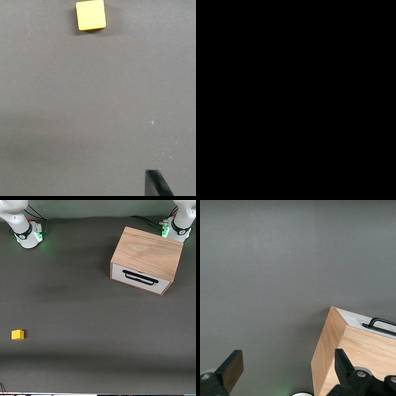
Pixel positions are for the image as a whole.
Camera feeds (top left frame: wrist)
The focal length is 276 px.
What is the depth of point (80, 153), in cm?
58.8
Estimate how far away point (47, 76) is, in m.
0.569
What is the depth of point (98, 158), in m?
0.587
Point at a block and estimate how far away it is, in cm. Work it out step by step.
Position in the image: (91, 15)
Endpoints: (89, 0), (92, 30)
Span in pixels = √((92 - 89)² + (30 - 0)²) = 30 px
Actual span ≈ 5.4 cm
Depth = focal length · actual span / span in pixels = 276 · 5.4 / 30 = 49.7 cm
